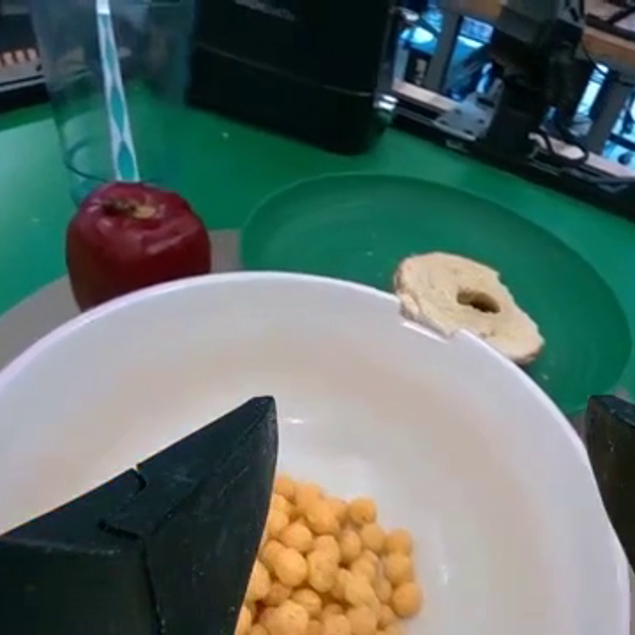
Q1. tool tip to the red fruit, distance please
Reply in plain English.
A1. 19.2 cm from the fingertips.

